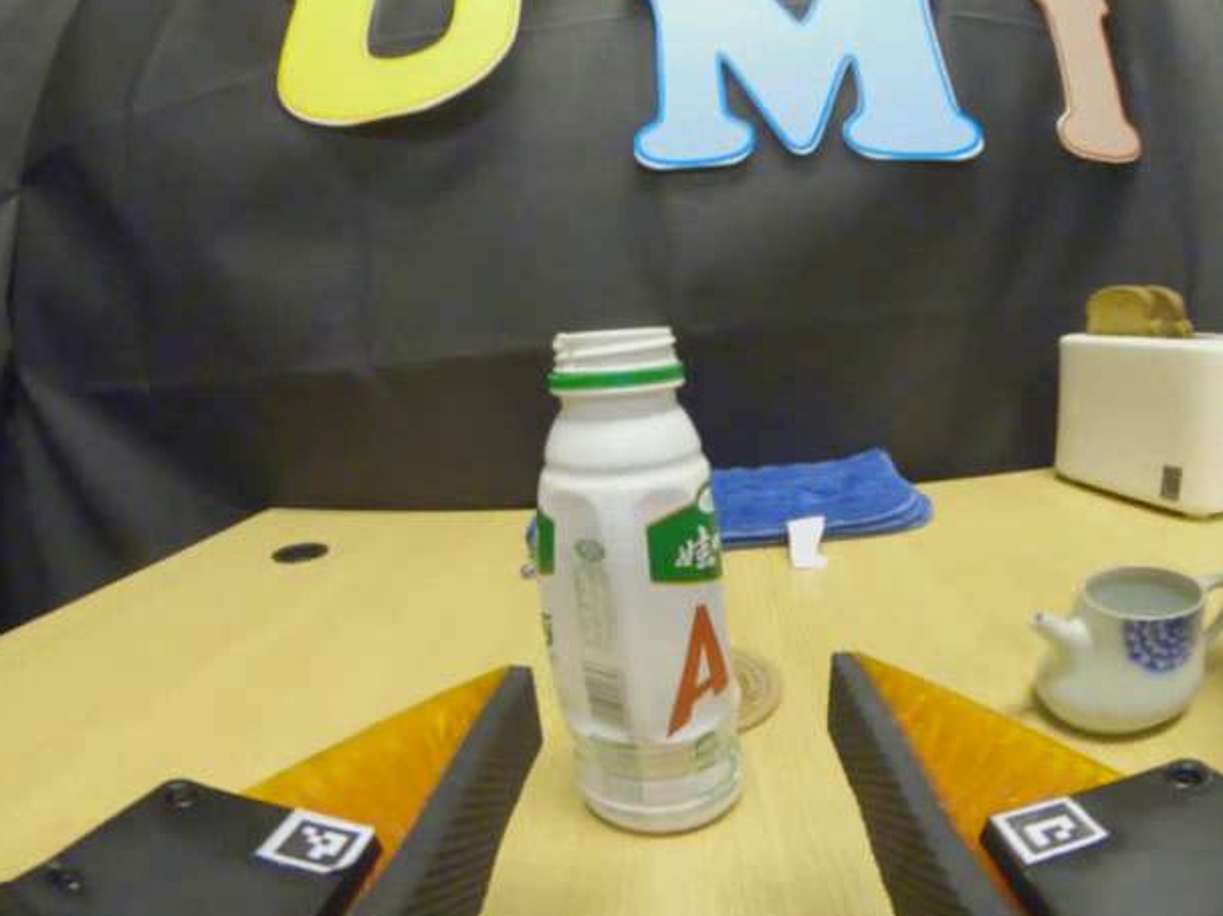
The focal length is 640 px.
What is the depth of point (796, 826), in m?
0.189
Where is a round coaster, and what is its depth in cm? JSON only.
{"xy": [759, 687], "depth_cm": 29.5}
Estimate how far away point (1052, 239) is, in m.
0.606
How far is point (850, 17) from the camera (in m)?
0.589
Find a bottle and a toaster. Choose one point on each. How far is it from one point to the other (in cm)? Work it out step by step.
Bottle: at (626, 529), depth ≈ 17.2 cm
Toaster: at (1155, 388), depth ≈ 45.8 cm
Offset across the image ≈ 44.9 cm
Depth offset = 45.8 − 17.2 = 28.6 cm
Straight-line distance = √(offset across the image² + depth offset²) = √(44.9² + 28.6²) = 53.2 cm
